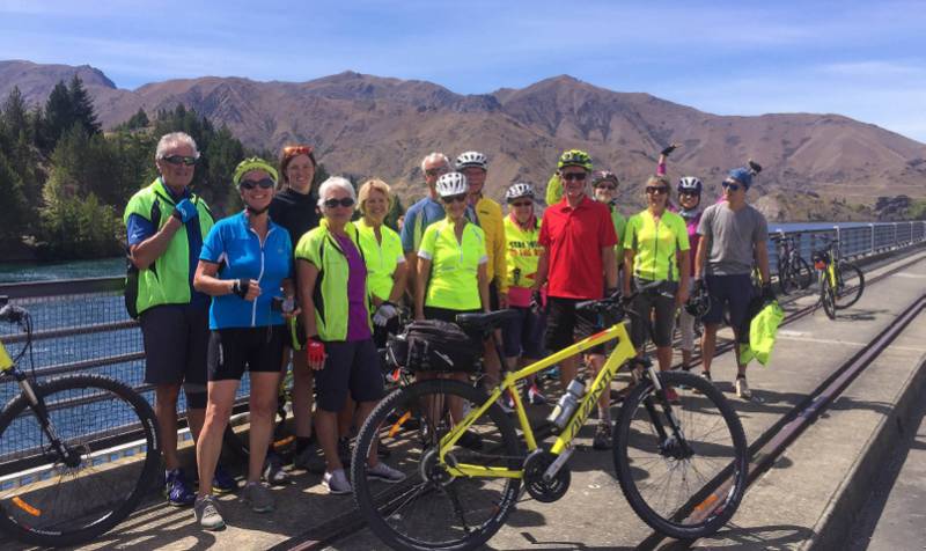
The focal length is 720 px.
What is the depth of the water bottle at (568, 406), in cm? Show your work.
Edges: (582, 380), (553, 426)
Physical size ≈ 29.8 cm
Size in pixels = √((582 − 553)² + (426 − 380)²) = 54 px
Depth = focal length × physical size ÷ size in pixels = 720 × 29.8 ÷ 54 = 397.3 cm
